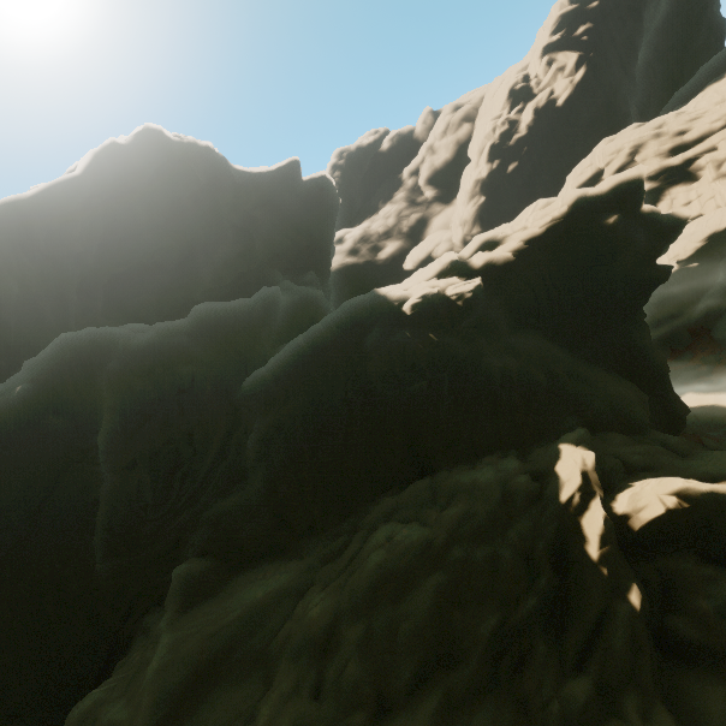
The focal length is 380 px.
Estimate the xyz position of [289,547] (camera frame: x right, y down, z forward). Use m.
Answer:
(-3.37, 8.42, 17.74)

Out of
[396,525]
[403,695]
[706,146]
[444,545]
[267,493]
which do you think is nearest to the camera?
[403,695]

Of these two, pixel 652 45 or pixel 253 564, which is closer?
pixel 253 564

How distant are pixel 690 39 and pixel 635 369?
71025 mm

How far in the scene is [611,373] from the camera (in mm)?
19794

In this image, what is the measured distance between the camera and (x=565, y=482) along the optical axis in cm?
1258

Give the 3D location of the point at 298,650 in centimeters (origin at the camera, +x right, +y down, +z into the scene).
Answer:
(-204, 917, 1242)

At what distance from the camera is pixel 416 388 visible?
19.4 metres

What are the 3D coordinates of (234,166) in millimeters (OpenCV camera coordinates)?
(-14408, -22195, 43278)

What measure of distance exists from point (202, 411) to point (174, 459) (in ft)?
9.08

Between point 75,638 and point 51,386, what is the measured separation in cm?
1189

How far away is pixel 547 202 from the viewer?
23967mm

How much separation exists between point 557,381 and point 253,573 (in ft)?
53.8

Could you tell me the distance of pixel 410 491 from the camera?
16.5m

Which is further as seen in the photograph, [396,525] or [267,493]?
[267,493]

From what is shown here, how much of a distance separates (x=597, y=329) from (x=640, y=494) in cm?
1247

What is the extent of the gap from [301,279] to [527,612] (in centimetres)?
3740

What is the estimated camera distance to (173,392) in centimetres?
1929

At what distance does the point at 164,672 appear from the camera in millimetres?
12800

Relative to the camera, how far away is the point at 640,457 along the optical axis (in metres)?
13.9

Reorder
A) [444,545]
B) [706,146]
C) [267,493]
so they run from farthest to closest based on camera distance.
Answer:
[706,146]
[267,493]
[444,545]

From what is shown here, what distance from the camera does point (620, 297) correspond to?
2165 centimetres

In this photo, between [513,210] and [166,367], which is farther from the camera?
[513,210]
